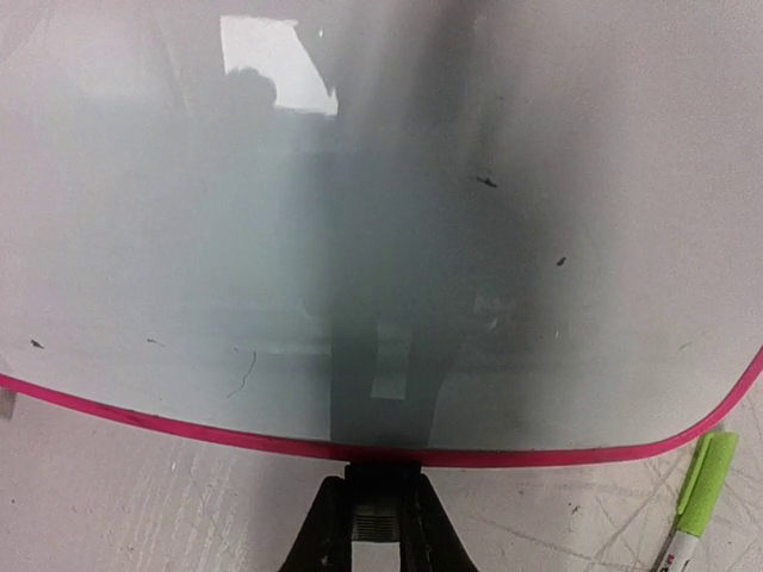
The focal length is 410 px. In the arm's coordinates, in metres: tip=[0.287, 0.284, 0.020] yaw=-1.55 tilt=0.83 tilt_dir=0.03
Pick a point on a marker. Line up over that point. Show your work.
Marker: at (711, 449)
Spot straight below the gripper: (381, 492)
Error right in the picture ~ 0.127 m
Error up in the picture ~ -0.005 m (measured in the arm's xy plane; from this camera angle, the point appears above the landing spot)
Picture right, in the arm's axes = (cos(yaw), sin(yaw)) = (cos(-1.55), sin(-1.55)) = (0.021, -1.000)
Picture up, in the arm's axes = (-sin(yaw), cos(yaw)) = (1.000, 0.021)
Move = error right * picture right + error up * picture up = 0.127 * (0.021, -1.000) + (-0.005) * (1.000, 0.021) = (-0.002, -0.127) m
Target = tip + move = (0.287, 0.284) + (-0.002, -0.127) = (0.285, 0.157) m
Distance to move = sqrt((-0.002)**2 + (-0.127)**2) = 0.127 m
Lined up already (within 0.02 m)? 0.127 >= 0.02, so no
